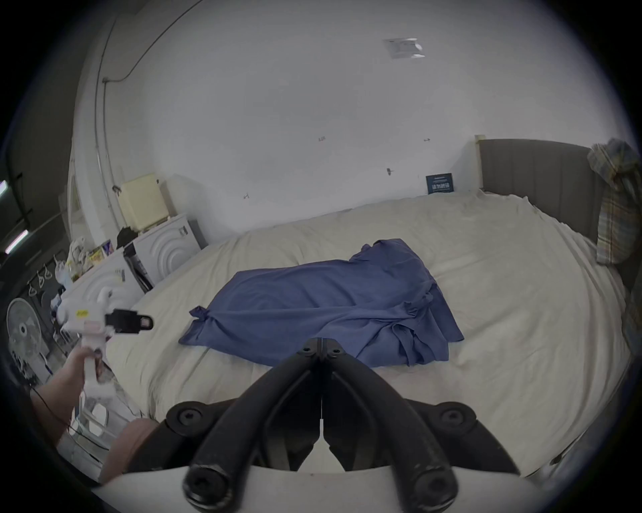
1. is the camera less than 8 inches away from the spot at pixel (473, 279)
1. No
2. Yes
1
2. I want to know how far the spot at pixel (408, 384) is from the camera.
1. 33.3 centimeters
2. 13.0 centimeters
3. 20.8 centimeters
3
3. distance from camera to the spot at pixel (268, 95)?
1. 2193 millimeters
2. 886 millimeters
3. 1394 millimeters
2
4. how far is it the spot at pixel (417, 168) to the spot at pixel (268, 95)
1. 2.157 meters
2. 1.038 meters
2
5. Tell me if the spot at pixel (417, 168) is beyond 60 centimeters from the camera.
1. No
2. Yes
2
